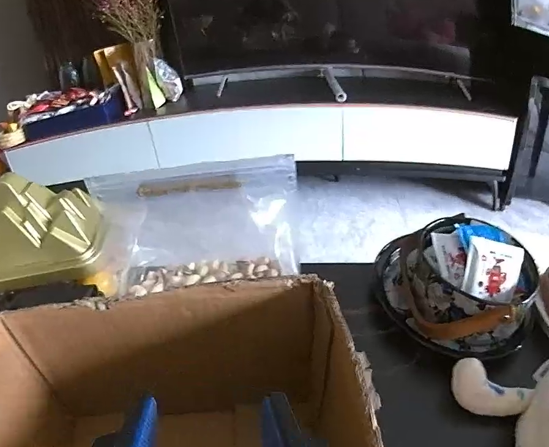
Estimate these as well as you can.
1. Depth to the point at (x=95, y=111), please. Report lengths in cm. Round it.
Depth: 119 cm.
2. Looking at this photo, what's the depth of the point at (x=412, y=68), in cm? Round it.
Maybe 136 cm.
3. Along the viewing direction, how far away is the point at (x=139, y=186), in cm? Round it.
About 34 cm from the camera.
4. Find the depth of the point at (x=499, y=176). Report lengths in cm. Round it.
Looks like 126 cm.
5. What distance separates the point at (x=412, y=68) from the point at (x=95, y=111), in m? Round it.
Just about 1.20 m.
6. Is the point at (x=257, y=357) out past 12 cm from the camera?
Yes.
